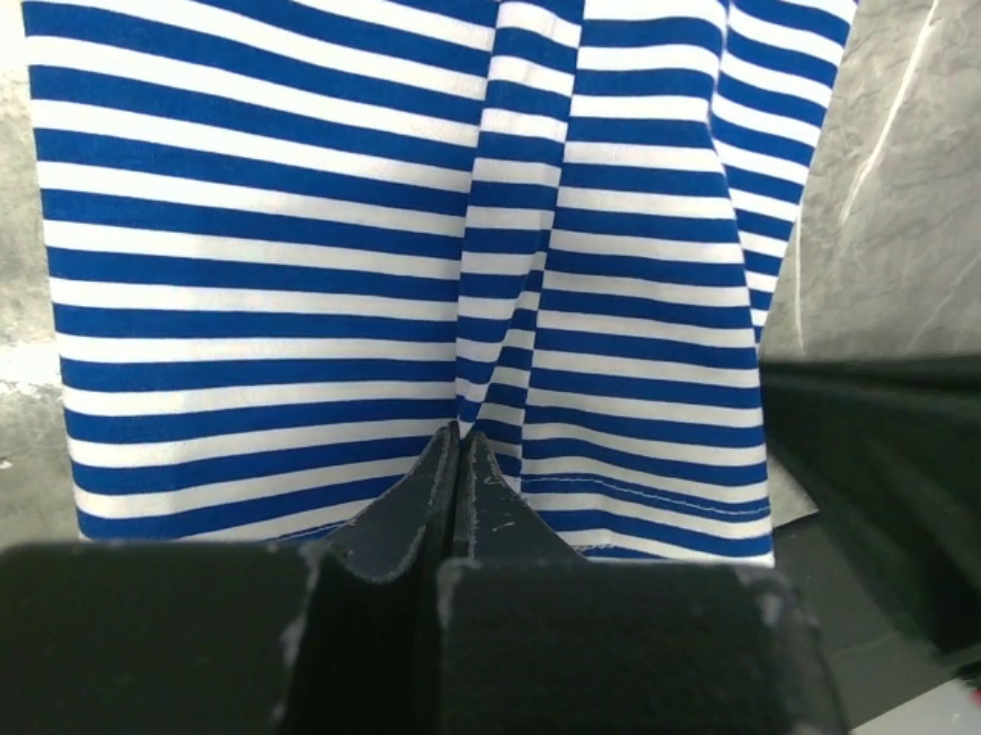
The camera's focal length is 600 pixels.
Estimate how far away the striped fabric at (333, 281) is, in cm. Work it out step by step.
Actual span: about 16.6 cm
Edge pixels: (51, 281), (774, 281)
Apparent span = 774 - 51 = 723 px
Distance from the camera = focal length * actual span / apparent span = 600 * 16.6 / 723 = 13.8 cm
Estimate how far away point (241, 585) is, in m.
0.033
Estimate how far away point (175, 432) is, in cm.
12.0
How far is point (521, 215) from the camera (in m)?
0.133
